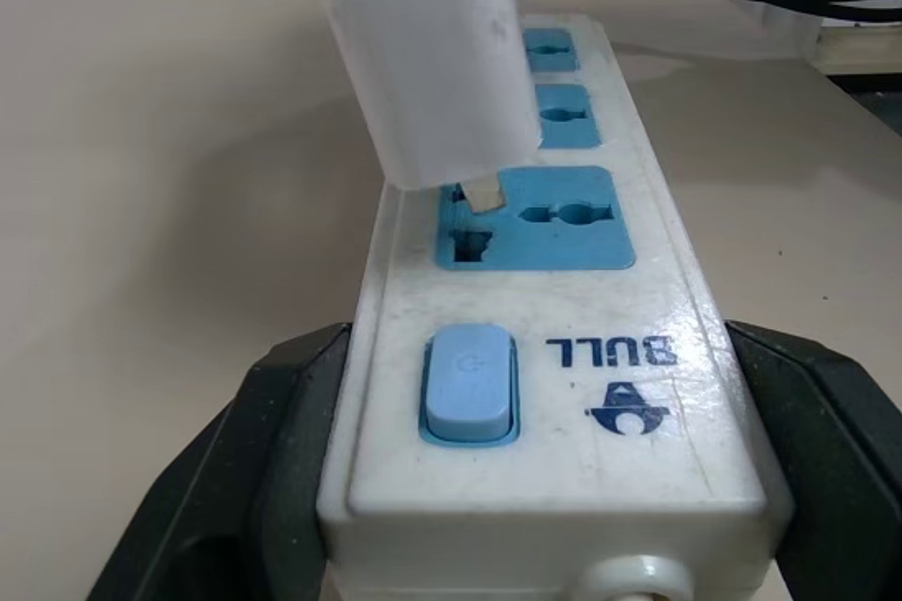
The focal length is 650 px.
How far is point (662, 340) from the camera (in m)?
0.093
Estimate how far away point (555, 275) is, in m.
0.104
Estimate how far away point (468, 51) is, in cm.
7.3
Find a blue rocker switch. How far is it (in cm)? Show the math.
Pixel: (468, 382)
Opposite edges: (423, 384), (514, 384)
Size in the image = 514 - 423 = 91 px
Real size ≈ 1.2 cm
Distance from the camera = focal length * real size / size in the image = 650 * 1.2 / 91 = 8.6 cm
